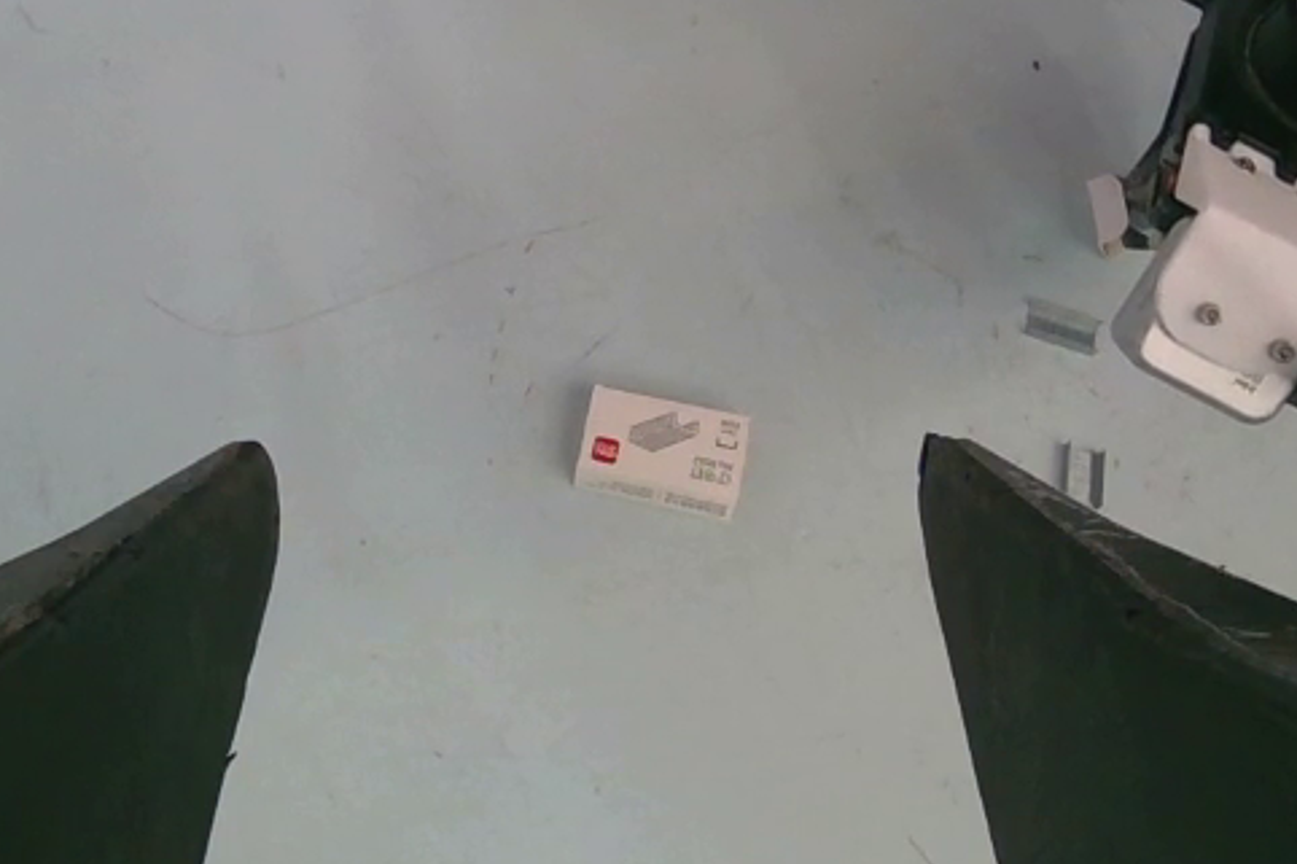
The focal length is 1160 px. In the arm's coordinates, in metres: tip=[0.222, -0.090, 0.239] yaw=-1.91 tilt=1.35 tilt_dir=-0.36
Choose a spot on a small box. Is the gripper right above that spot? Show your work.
Small box: pixel (663, 448)
Spot straight below the gripper: (564, 721)
Gap right in the image ≈ 0.031 m
Gap up in the image ≈ 0.085 m
Image right, in the arm's axes = (cos(yaw), sin(yaw)) = (cos(-1.91), sin(-1.91)) = (-0.333, -0.943)
Image up, in the arm's axes = (-sin(yaw), cos(yaw)) = (0.943, -0.333)
Move = gap right · image right + gap up · image up = 0.031 · (-0.333, -0.943) + 0.085 · (0.943, -0.333) = (0.070, -0.058) m
Target = tip + move = (0.222, -0.090) + (0.070, -0.058) = (0.292, -0.148) m
Length of the move = √(0.070² + (-0.058)²) = 0.091 m
Lined up (within 0.02 m)? 0.091 ≥ 0.02, so no
